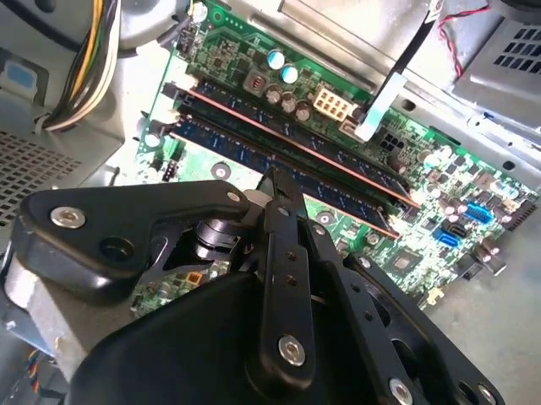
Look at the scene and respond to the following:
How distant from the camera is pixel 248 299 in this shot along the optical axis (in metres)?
0.080

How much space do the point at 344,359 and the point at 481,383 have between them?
38mm

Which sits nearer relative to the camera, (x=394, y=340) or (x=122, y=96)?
(x=394, y=340)

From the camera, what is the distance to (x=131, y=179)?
0.672 ft

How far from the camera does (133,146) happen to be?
203 millimetres

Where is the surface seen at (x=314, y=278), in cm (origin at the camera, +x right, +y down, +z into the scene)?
(1.4, 2.4, 10.2)

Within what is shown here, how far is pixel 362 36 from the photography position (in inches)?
7.23

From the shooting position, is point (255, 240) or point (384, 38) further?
point (384, 38)

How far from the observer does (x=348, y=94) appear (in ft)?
0.596

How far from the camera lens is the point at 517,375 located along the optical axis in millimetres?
193

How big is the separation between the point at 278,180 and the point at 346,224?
9.6cm

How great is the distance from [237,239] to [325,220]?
0.122m

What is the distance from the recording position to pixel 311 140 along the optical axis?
0.177 metres

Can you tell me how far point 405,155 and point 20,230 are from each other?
0.192 meters

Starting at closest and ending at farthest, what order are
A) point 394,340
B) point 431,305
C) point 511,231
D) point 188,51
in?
1. point 394,340
2. point 188,51
3. point 511,231
4. point 431,305

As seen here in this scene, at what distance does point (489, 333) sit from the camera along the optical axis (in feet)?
0.711

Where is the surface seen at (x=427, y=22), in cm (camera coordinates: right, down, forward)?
(7.4, -8.4, 15.5)

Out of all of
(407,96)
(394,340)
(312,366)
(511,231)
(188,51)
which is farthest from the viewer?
(511,231)

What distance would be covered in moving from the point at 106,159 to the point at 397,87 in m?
0.157

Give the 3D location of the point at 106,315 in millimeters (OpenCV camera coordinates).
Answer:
(-32, 22, 65)

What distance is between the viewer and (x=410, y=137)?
196mm

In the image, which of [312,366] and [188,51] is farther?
[188,51]

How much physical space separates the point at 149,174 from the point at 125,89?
0.050 metres
